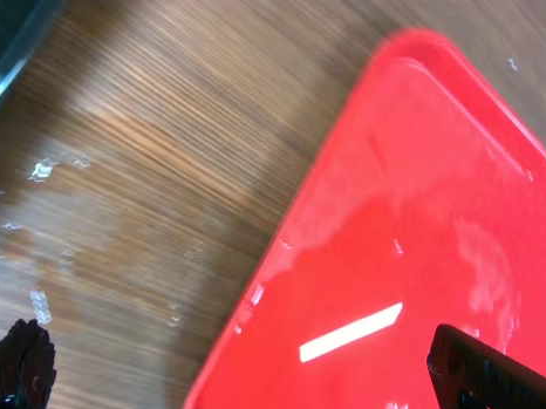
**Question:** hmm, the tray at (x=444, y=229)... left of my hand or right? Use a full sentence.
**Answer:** With respect to the fingers, the tray at (x=444, y=229) is located on the right.

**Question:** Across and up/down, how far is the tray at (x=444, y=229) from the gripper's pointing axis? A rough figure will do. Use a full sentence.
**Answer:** The in-plane displacement from the gripper axis to the tray at (x=444, y=229) amounts to 145 mm to the right and 57 mm down.

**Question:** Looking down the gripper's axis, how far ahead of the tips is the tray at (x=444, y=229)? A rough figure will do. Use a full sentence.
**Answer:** To be level with the tray at (x=444, y=229), the gripper must still advance 166 mm.

